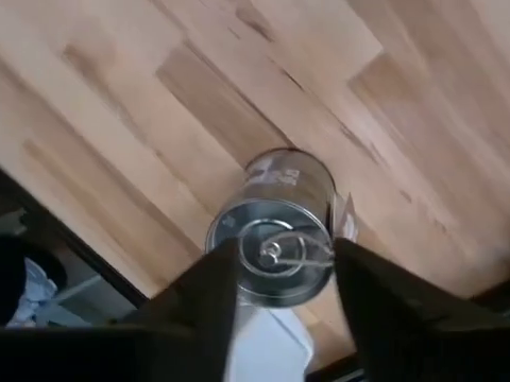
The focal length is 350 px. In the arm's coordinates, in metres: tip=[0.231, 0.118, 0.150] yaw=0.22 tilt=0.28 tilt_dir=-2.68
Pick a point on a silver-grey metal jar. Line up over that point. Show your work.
Silver-grey metal jar: pixel (282, 202)
Going straight down, the gripper lands at: (333, 128)
Gap right in the image ≈ -0.019 m
Gap up in the image ≈ -0.019 m
Image right, in the arm's axes = (cos(yaw), sin(yaw)) = (cos(0.22), sin(0.22)) = (0.976, 0.218)
Image up, in the arm's axes = (-sin(yaw), cos(yaw)) = (-0.218, 0.976)
Move = gap right * image right + gap up * image up = -0.019 * (0.976, 0.218) + (-0.019) * (-0.218, 0.976) = (-0.014, -0.023) m
Goal = tip + move = (0.231, 0.118) + (-0.014, -0.023) = (0.217, 0.095) m
Length of the move = sqrt((-0.014)^2 + (-0.023)^2) = 0.027 m
Lined up already (within 0.02 m)? 0.027 >= 0.02, so no
